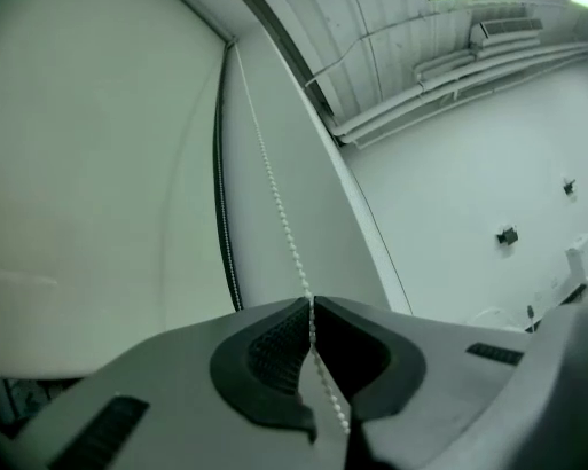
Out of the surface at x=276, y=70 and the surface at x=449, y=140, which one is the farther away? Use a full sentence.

Looking at the surface at x=276, y=70 and the surface at x=449, y=140, the one further back is the surface at x=449, y=140.

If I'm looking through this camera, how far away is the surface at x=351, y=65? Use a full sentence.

In this image, the depth of the surface at x=351, y=65 is roughly 114.5 cm.

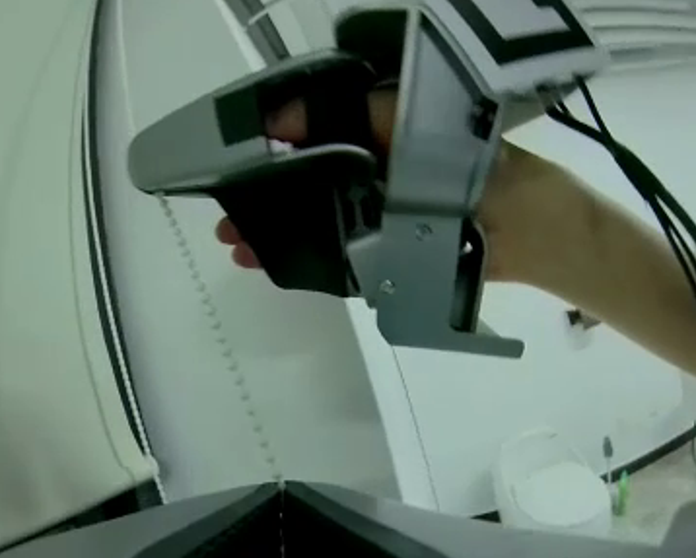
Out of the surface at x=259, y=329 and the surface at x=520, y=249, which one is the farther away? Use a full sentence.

Looking at the surface at x=259, y=329 and the surface at x=520, y=249, the one further back is the surface at x=259, y=329.

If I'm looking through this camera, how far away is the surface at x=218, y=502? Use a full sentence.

In this image, the depth of the surface at x=218, y=502 is roughly 5.5 cm.

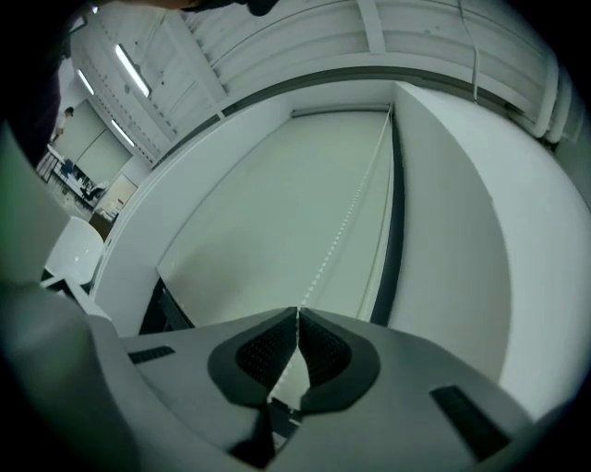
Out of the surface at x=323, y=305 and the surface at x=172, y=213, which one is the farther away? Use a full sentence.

Looking at the surface at x=323, y=305 and the surface at x=172, y=213, the one further back is the surface at x=172, y=213.

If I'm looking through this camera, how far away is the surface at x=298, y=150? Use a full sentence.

In this image, the depth of the surface at x=298, y=150 is roughly 55.7 cm.

